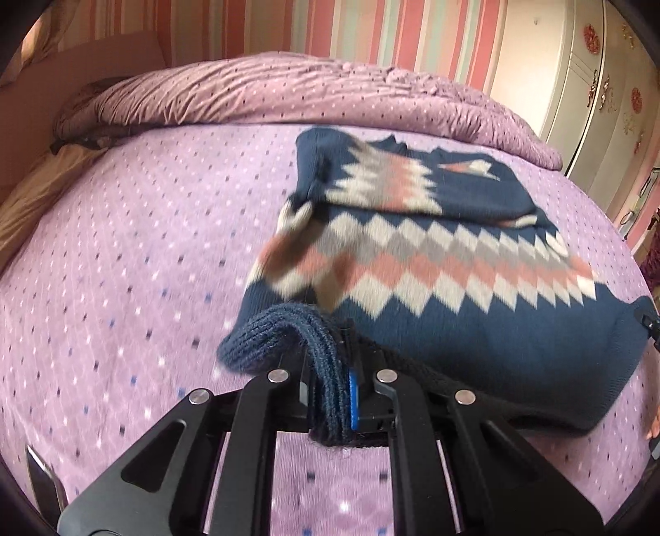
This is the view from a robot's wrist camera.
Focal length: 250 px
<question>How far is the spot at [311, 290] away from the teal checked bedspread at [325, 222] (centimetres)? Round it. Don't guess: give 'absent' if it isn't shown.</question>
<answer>absent</answer>
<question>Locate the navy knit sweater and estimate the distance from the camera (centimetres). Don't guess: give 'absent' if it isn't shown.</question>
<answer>[474, 329], 22 cm</answer>
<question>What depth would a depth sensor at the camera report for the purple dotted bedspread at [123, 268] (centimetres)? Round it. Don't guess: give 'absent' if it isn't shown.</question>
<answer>Maybe 24 cm.</answer>
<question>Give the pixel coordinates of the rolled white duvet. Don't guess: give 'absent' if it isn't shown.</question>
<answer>absent</answer>
